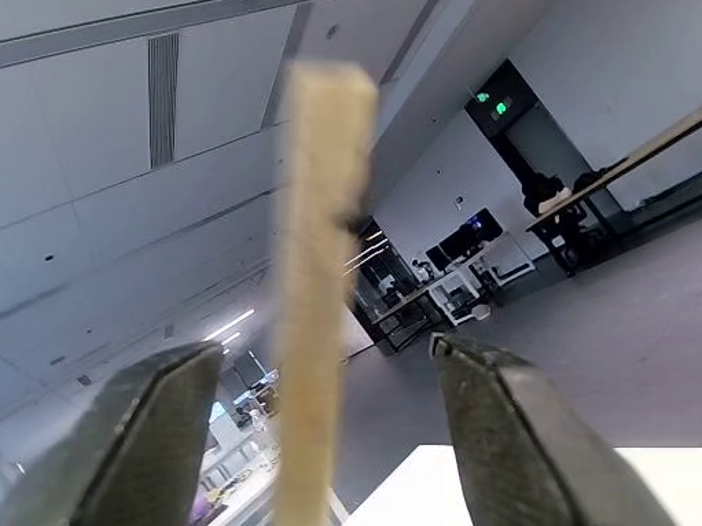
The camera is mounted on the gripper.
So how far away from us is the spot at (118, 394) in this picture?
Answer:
6.7 cm.
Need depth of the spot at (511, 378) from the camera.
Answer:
6.8 cm.
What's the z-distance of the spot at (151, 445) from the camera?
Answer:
6.4 cm.
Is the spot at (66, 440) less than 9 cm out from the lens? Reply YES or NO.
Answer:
YES.
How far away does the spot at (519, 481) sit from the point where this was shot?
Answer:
6.1 cm.
